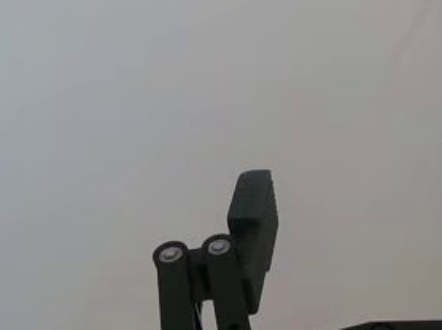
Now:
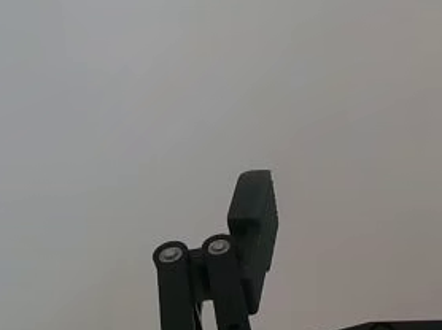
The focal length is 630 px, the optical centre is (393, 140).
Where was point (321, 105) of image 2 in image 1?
[136, 102]
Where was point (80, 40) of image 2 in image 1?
out of view
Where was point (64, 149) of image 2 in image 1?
out of view
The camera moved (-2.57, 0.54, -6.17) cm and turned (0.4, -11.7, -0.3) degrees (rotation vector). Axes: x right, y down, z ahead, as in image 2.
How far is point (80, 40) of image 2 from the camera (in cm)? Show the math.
Same point in image 1: out of view, so can't triangulate
Depth by eye ≈ 41.8 cm
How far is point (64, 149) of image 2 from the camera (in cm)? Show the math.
Same point in image 1: out of view, so can't triangulate
Depth by eye ≈ 41.3 cm
